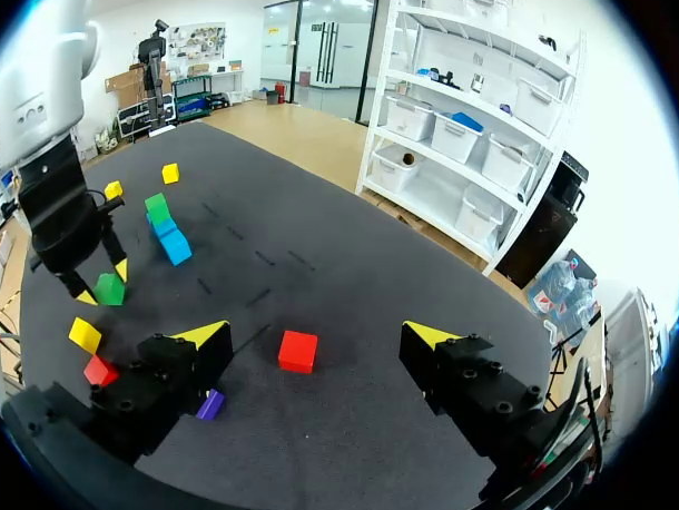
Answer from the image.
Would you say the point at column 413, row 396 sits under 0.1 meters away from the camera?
No
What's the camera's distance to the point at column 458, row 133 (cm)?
102.4 centimeters.
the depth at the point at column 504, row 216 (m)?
Its depth is about 1.318 meters.
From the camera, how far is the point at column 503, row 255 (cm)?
It's roughly 130.7 centimeters from the lens.
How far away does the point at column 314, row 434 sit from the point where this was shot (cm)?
Somewhere near 16.5 centimeters.
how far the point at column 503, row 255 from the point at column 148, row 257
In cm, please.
roughly 173.4 centimeters
